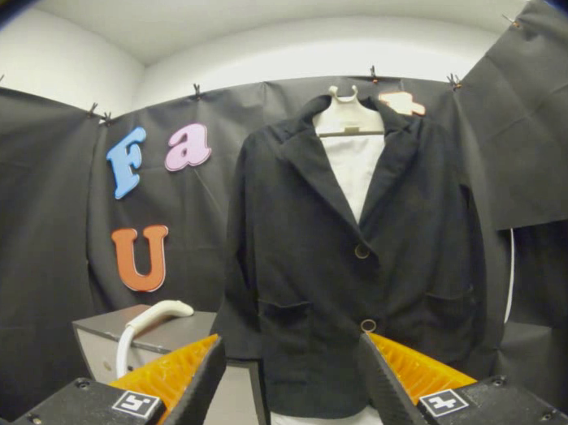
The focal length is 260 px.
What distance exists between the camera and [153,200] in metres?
0.99

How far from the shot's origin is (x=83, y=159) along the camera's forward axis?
0.96 m

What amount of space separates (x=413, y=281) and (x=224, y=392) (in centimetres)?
40.4

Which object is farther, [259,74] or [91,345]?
[259,74]

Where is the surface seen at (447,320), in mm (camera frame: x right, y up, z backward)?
(248, -183, -306)

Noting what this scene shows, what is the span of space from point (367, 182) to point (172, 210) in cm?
80.7

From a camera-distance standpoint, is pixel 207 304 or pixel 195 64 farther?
pixel 195 64

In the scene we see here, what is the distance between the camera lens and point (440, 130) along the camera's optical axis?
1.400 ft

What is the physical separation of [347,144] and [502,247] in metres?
0.77

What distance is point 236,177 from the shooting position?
1.655ft

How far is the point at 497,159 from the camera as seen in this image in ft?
2.23

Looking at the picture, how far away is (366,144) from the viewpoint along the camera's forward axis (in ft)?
1.42

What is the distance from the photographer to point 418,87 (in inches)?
35.68

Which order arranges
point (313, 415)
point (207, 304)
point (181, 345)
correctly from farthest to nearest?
point (207, 304) → point (181, 345) → point (313, 415)

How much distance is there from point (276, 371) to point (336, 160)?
0.40m

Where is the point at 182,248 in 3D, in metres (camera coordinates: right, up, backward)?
(-0.390, -0.152, -0.943)

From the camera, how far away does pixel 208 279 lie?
0.91m
